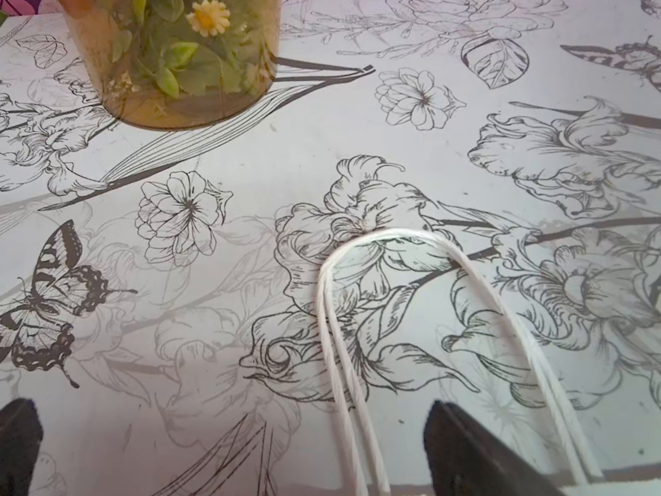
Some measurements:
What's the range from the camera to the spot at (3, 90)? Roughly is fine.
approximately 253 mm
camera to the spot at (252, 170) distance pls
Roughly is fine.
approximately 232 mm
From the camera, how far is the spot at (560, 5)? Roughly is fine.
approximately 366 mm
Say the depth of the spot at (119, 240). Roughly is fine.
approximately 194 mm
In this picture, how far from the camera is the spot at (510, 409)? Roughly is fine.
approximately 177 mm
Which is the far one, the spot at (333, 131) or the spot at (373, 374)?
the spot at (333, 131)
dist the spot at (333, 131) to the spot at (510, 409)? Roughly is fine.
approximately 161 mm
